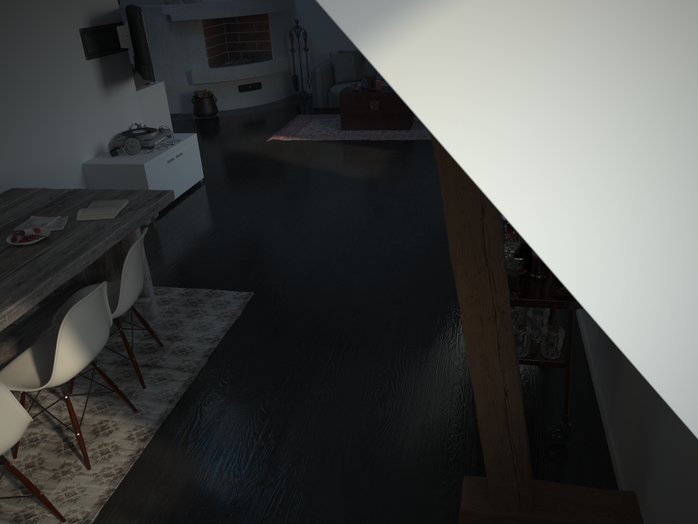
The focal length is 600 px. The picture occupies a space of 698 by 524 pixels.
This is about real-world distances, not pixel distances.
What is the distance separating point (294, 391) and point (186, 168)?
3.55 meters

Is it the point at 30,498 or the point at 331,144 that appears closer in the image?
the point at 30,498

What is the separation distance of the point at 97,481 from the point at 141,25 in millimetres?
4056

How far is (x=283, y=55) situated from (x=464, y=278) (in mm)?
9197

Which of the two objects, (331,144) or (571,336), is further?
(331,144)

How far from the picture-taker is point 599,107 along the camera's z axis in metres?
0.75

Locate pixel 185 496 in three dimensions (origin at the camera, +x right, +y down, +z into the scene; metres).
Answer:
(-0.68, 0.97, 2.51)

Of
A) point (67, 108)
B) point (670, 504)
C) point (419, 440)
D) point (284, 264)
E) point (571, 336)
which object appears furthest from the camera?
point (67, 108)

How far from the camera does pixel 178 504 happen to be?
97.2 inches

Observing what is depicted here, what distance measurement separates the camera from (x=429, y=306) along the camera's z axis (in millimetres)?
3779

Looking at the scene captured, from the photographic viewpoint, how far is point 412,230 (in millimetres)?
4881

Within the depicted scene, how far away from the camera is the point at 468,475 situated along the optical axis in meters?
2.52

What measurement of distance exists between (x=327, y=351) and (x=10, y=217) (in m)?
1.92

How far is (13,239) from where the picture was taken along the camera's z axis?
2.99 m

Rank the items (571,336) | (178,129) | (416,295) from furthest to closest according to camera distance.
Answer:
(178,129), (416,295), (571,336)

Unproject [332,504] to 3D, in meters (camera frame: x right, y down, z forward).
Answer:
(-0.06, 0.97, 2.42)

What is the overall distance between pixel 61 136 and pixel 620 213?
5187 mm

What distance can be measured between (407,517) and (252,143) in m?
6.06

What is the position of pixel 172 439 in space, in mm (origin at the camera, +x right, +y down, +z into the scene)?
(-823, 826, 2824)

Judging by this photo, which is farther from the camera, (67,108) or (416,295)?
(67,108)

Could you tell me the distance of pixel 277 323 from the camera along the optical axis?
3699 mm

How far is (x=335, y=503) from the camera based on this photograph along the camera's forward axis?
2428 mm

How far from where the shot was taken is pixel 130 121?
606 cm
